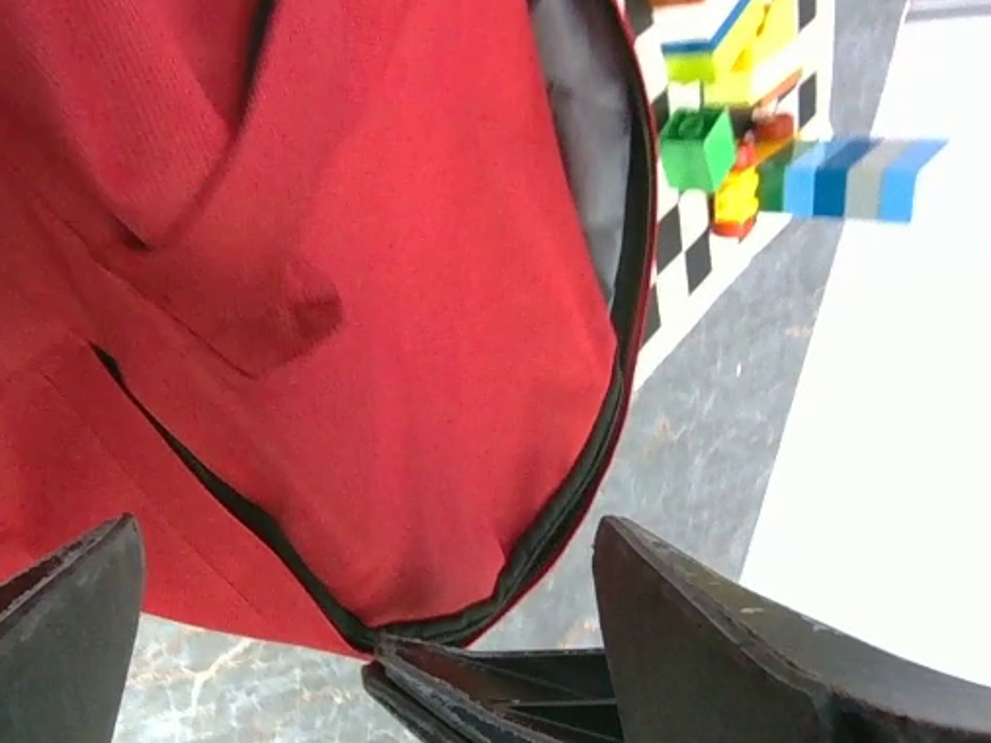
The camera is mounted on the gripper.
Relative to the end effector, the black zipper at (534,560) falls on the right.
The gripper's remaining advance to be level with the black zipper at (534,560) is 8.2 cm.
